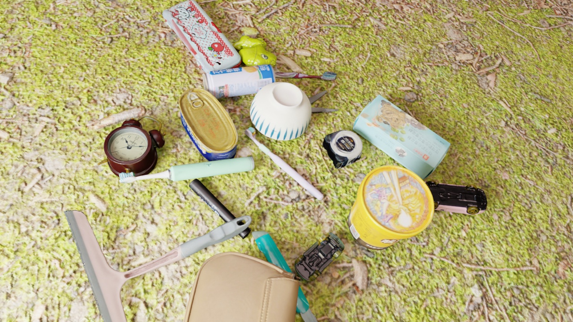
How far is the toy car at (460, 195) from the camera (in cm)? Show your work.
Edges: (432, 195), (486, 201)
True size ≈ 10.1 cm
Size in the image = √((486 − 432)² + (201 − 195)²) = 54 px
Focal length ≈ 410 px
Depth = focal length × true size ÷ size in the image = 410 × 10.1 ÷ 54 = 76.7 cm
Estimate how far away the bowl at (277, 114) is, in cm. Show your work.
Edges: (249, 111), (311, 111)
True size ≈ 11.5 cm
Size in the image = 311 − 249 = 62 px
Depth = focal length × true size ÷ size in the image = 410 × 11.5 ÷ 62 = 76.0 cm
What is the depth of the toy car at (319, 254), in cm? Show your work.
Edges: (297, 277), (339, 238)
True size ≈ 9.2 cm
Size in the image = √((339 − 297)² + (277 − 238)²) = 57 px
Depth = focal length × true size ÷ size in the image = 410 × 9.2 ÷ 57 = 66.2 cm
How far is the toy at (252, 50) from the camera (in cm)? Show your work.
Edges: (233, 44), (275, 64)
True size ≈ 9.7 cm
Size in the image = √((275 − 233)² + (64 − 44)²) = 47 px
Depth = focal length × true size ÷ size in the image = 410 × 9.7 ÷ 47 = 84.6 cm
